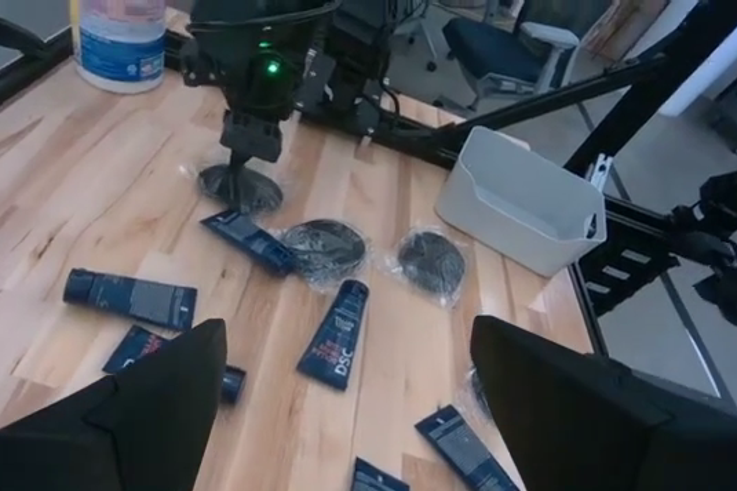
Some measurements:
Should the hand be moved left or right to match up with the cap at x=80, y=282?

left

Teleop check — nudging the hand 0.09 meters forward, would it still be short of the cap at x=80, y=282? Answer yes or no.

Yes

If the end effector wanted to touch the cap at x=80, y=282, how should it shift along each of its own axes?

Left 0.196 meters, then down 0.086 meters, then forward 0.225 meters

